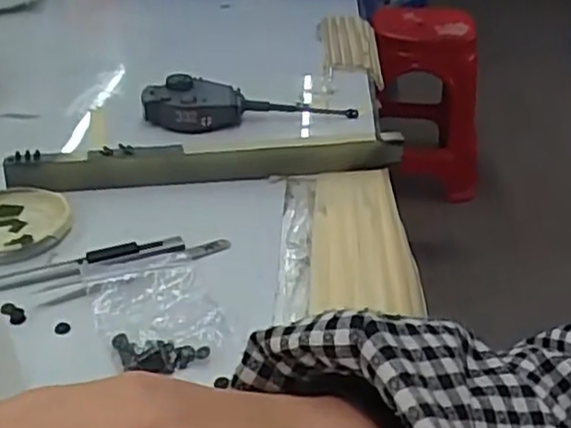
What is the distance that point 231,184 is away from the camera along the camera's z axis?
528 millimetres

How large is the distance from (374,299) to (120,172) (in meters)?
0.21

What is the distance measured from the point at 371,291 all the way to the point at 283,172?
15.4 cm

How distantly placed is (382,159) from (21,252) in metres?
0.27

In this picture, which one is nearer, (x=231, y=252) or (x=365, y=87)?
(x=231, y=252)

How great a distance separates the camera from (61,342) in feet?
1.23

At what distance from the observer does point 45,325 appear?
0.38 meters

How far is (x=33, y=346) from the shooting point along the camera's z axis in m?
0.37

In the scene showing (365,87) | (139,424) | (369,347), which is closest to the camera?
(139,424)

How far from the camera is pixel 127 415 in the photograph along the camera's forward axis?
180 millimetres

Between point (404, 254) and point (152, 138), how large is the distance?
10.89 inches

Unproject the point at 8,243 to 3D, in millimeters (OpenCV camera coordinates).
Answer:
(-180, 19, 447)

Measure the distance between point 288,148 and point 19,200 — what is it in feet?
0.64

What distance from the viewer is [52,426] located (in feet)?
0.61

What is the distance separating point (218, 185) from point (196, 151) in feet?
0.10

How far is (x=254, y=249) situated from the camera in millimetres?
456

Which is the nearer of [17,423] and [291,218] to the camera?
[17,423]

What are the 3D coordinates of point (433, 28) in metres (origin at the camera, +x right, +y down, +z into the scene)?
(0.430, -0.543, 2.060)

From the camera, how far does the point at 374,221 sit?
46.7cm

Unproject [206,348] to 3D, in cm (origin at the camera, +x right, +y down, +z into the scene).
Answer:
(-4.1, 7.0, 36.2)

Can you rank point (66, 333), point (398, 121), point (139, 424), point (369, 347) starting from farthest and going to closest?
1. point (398, 121)
2. point (66, 333)
3. point (369, 347)
4. point (139, 424)

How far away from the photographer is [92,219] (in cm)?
47.4
